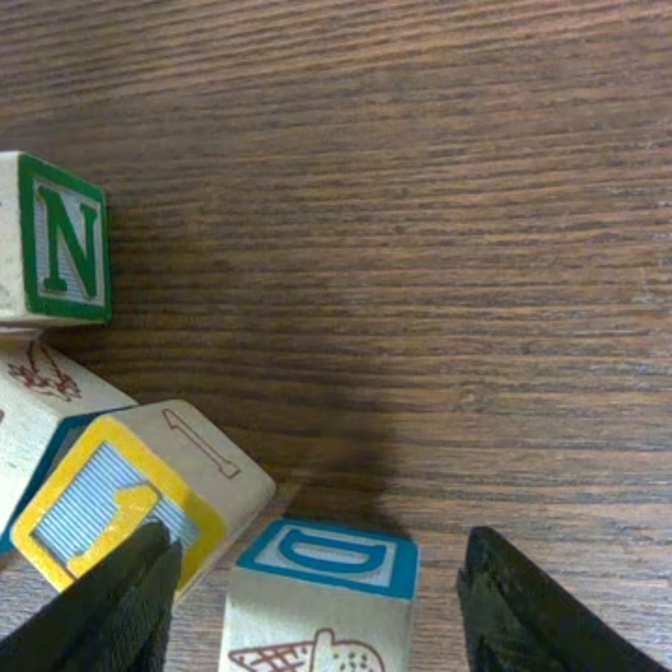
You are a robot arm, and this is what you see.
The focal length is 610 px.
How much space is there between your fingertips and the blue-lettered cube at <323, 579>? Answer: The blue-lettered cube at <323, 579> is located 0.5 cm from the end effector's fingertips.
